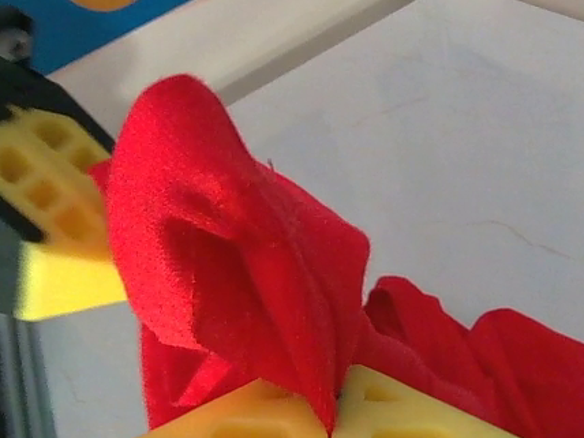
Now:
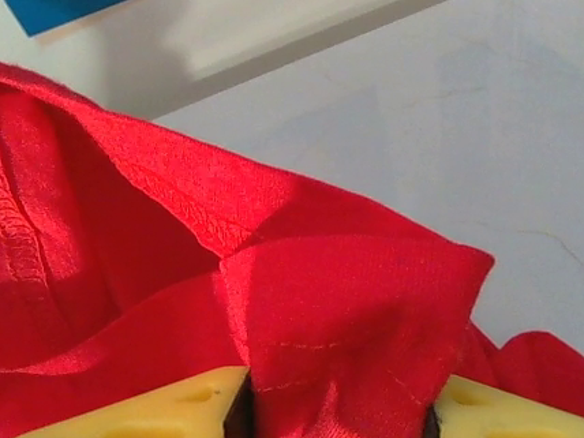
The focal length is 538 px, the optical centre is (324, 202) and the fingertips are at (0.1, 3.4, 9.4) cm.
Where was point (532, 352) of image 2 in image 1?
[497, 328]
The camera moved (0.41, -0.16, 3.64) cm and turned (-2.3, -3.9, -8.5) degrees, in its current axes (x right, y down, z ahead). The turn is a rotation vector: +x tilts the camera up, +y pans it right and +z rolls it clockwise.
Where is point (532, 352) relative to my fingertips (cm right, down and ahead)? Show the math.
Same point in image 1: (497, 328)
Lens distortion: small
Corrected for the turn = (497, 328) rotated by (2.3, 3.9, 8.5) degrees = (517, 335)
Disparity in y = 335 − 352 = -17 px
Pixels from centre = 335 − 202 = 133 px
Depth = (focal length × move down − pixels from centre × move ahead) ÷ disparity = (538 × (-0.16) − 133 × 3.64) ÷ (-17) = (-86.08 − 484.12) ÷ (-17) = -570.2 ÷ (-17) = 33.5 cm
Right of the camera ≈ 13.1 cm
Down from the camera ≈ 9.5 cm
Offset = (right, down, depth) − fingertips = (13.1, 9.5, 33.5) − (0.1, 3.4, 9.4) = (13.0, 6.1, 24.1) cm
Between the fingers? no
